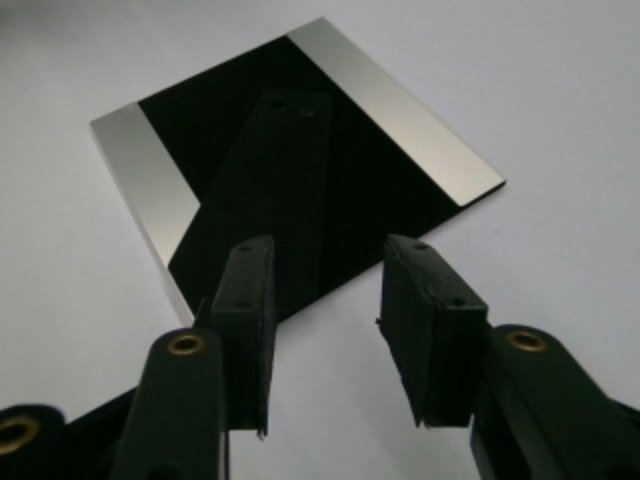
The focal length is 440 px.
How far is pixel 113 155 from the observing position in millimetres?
228

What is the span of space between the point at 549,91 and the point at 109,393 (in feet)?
0.883

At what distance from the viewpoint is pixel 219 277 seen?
18.9 cm

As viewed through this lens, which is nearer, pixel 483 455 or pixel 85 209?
pixel 483 455

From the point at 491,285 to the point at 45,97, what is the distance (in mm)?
268

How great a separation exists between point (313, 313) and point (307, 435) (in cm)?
4.8

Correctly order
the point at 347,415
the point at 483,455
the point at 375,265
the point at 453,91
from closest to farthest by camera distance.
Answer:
the point at 483,455, the point at 347,415, the point at 375,265, the point at 453,91

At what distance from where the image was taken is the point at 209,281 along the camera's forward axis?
0.617 ft

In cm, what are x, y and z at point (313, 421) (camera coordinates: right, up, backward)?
(-0.3, -6.9, -16.6)

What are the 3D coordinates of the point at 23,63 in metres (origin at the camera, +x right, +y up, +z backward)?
(-0.191, 0.114, -0.265)

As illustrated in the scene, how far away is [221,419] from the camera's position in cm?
5.4

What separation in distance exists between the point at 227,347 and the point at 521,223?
0.576ft

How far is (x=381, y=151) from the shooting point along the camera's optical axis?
22.6 centimetres

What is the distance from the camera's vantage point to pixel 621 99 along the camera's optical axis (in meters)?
0.246

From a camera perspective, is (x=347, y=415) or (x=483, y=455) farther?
(x=347, y=415)

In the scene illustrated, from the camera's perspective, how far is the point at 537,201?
0.214 meters

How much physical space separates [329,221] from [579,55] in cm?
18.7

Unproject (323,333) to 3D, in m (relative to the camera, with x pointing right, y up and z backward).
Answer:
(0.001, -0.039, -0.182)

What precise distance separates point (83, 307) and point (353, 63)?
19.9cm

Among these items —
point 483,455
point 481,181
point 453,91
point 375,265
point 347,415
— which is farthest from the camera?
point 453,91

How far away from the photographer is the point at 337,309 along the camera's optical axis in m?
0.188

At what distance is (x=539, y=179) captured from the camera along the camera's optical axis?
8.68 inches
